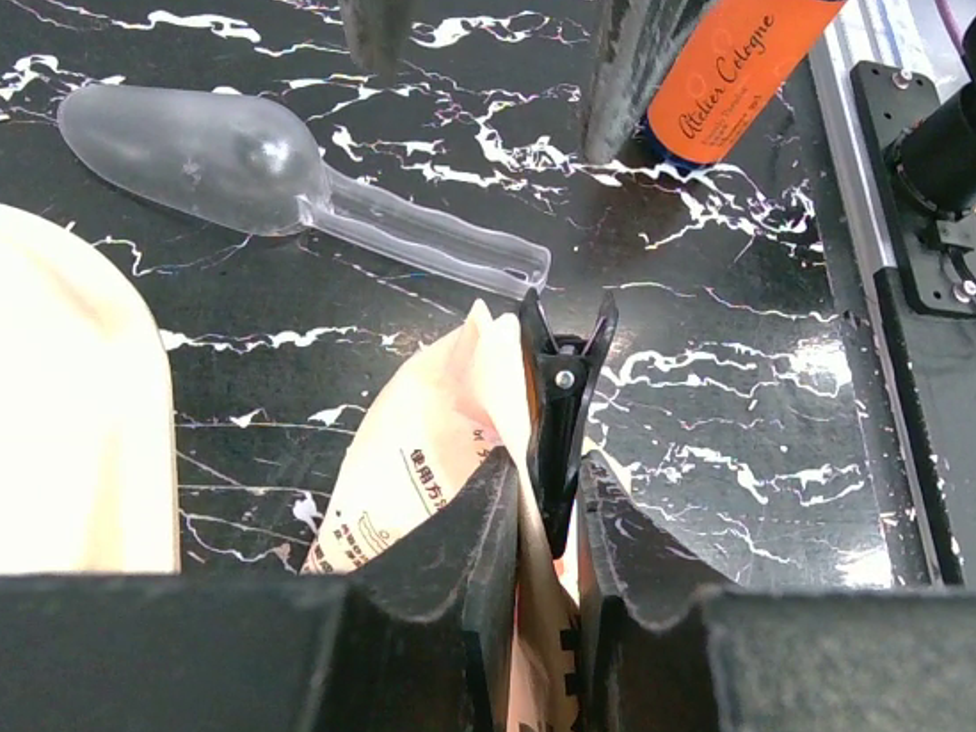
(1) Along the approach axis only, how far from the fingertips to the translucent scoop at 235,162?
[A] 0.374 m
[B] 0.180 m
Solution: B
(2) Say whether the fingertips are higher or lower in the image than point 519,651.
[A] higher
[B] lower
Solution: A
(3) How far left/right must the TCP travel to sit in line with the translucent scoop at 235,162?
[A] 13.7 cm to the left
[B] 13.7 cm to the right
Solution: A
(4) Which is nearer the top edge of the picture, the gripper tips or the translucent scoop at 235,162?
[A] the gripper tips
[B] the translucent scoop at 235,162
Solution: B
